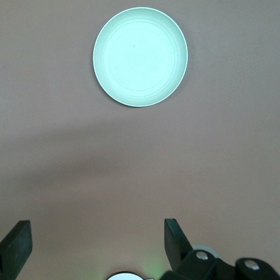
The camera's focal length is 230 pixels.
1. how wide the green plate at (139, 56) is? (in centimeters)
about 22.8 cm
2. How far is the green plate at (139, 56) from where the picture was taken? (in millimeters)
about 550 mm
